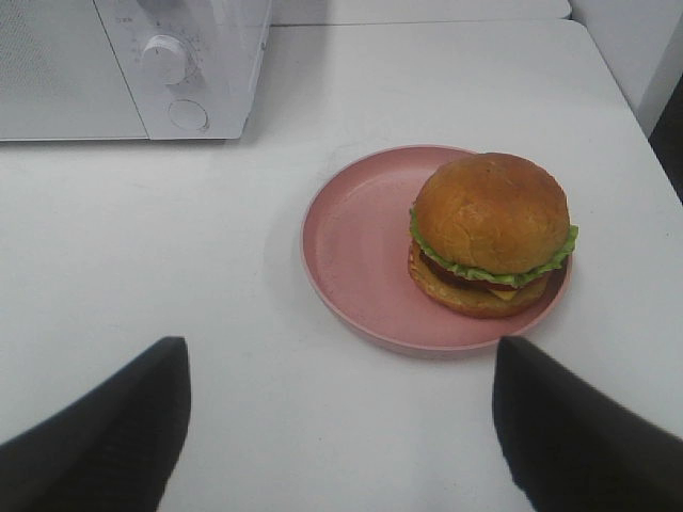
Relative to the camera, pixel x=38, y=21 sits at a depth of 0.44 meters.
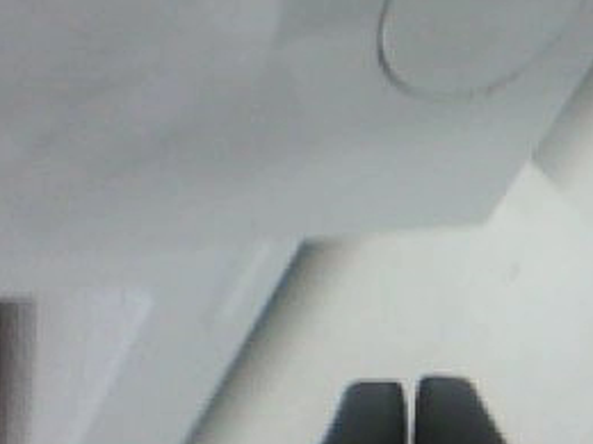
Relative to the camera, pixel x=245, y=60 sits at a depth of 0.11 meters.
